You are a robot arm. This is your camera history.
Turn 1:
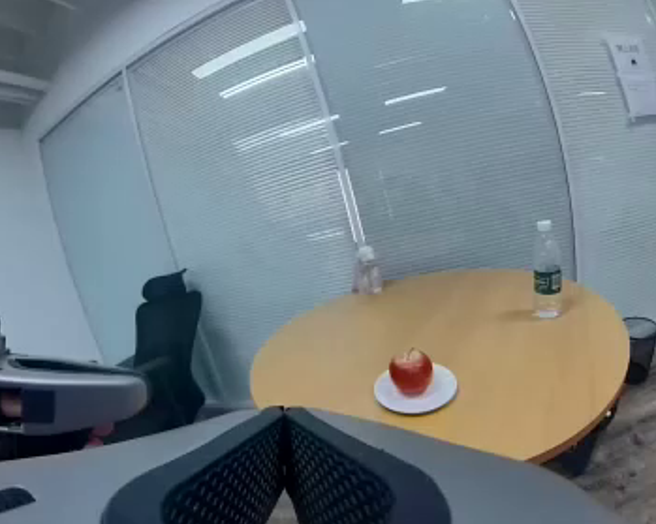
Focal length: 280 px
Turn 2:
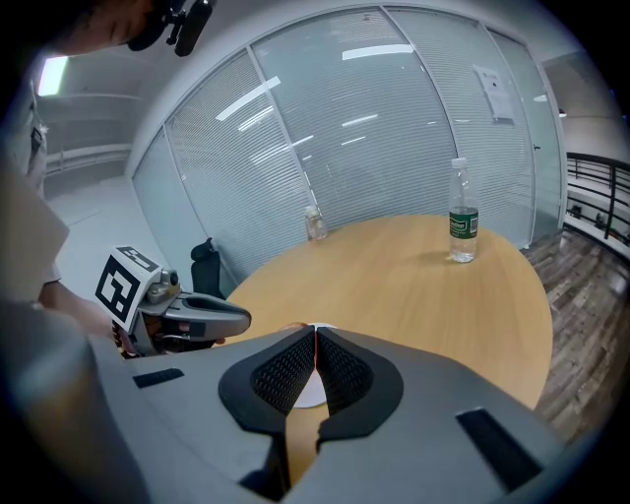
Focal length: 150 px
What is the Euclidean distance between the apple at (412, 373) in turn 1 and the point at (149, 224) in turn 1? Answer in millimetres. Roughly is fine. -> 1619 mm
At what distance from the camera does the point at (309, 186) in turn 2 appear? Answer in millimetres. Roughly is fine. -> 924 mm
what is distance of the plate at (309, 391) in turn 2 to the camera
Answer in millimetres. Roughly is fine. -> 165 mm
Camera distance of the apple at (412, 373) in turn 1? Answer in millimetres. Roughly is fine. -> 469 mm
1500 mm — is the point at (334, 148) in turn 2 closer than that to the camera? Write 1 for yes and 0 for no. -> 1
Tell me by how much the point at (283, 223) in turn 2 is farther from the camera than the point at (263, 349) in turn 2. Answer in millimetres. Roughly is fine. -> 991 mm
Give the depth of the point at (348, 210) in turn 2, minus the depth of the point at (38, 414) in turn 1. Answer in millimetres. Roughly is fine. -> 859 mm
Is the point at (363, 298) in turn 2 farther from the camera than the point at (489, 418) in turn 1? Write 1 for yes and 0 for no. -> 0
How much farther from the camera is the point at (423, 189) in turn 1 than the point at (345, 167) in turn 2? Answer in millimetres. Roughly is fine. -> 429 mm
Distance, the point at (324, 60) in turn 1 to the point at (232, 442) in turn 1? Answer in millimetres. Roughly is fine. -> 1519 mm
